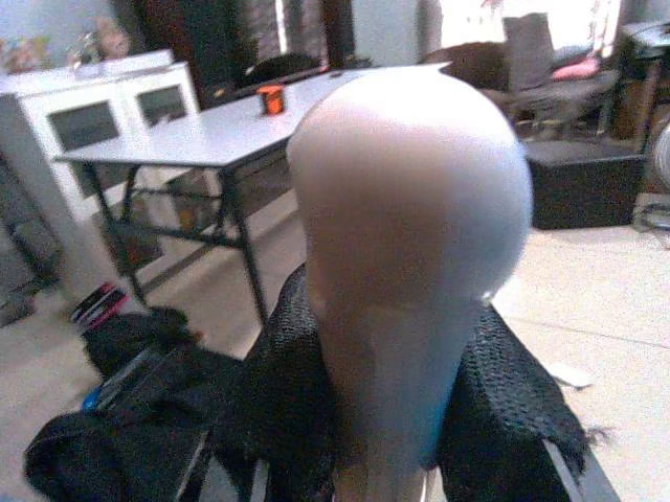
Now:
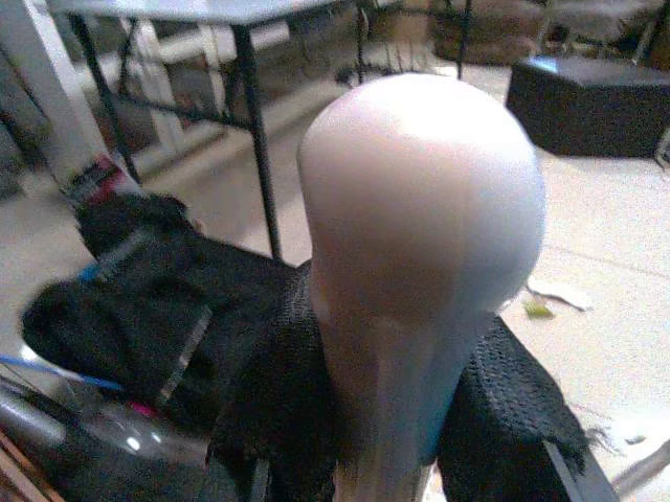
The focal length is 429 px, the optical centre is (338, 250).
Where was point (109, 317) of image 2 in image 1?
[110, 448]
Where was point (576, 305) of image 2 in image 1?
[574, 384]
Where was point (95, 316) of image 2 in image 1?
[97, 448]
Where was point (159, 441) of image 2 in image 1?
out of view
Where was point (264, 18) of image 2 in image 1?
[246, 155]
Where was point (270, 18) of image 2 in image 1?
[252, 153]
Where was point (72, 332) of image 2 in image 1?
[74, 466]
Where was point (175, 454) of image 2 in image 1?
out of view
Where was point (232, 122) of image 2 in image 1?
[225, 242]
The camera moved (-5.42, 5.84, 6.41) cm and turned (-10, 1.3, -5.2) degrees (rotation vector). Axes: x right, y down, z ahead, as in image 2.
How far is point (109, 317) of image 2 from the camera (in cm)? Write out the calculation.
Same point in image 1: (110, 448)
Lens distortion: small
With the camera's turn undone = (110, 448) rotated by (10, -1.3, 5.2) degrees = (98, 345)
Shift in y = 345 - 317 = 28 px
Pixels from centre = 345 - 250 = 95 px
Depth = (focal length · move down - pixels from centre · move ahead) / shift = (429 · 5.84 - 95 · 6.41) / 28 = (2505.36 - 608.95) / 28 = 1896.41 / 28 = 67.7 cm
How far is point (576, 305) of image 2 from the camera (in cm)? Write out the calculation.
Same point in image 1: (574, 384)
Lens distortion: small
With the camera's turn undone = (574, 384) rotated by (10, -1.3, 5.2) degrees = (543, 323)
Shift in x = 543 - 576 = -33 px
Pixels from centre = 543 - 338 = 205 px
Depth = (focal length · move right - pixels from centre · move ahead) / shift = (429 · (-5.42) - 205 · 6.41) / (-33) = (-2325.18 - 1314.05) / (-33) = -3639.23 / (-33) = 110.3 cm
